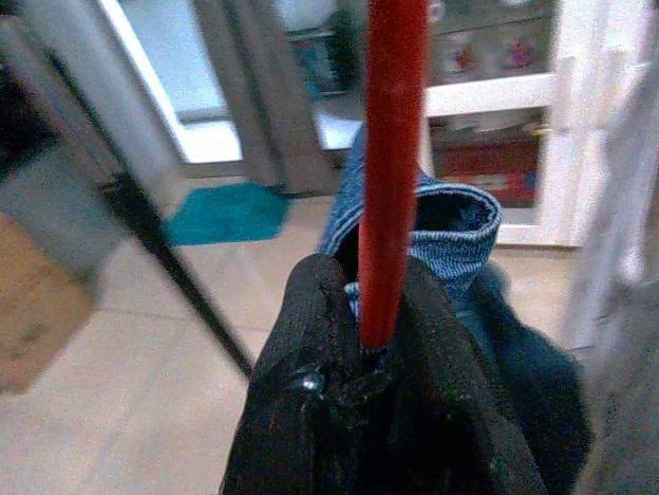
Q1. For this image, is the camera closer to point (449, 305) or not, when compared with point (222, 43)? Return a boolean.
A1. true

Q2. what is distance of point (484, 42) to the camera
Report lengths in metres.
A2. 0.80 m

Q3. How far away from the viewer does point (529, 125) sit in metres?
A3. 0.83 m

Q4. Along the viewing direction, how far away is point (469, 61) in metres?
A4. 0.82 m

